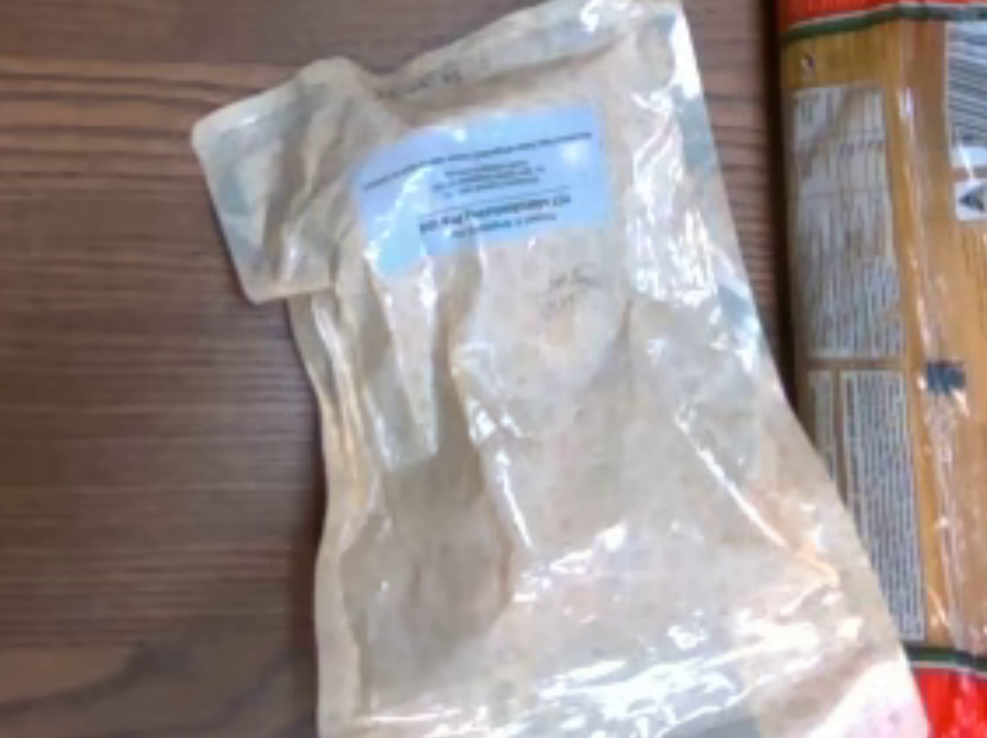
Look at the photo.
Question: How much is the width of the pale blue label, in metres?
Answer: That'd be about 0.032 metres.

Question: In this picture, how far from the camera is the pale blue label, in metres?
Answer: About 0.308 metres from the camera.

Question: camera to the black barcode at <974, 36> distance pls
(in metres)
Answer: The black barcode at <974, 36> sits about 0.312 metres away.

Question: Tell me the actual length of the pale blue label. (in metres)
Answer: It comes to about 0.071 metres.

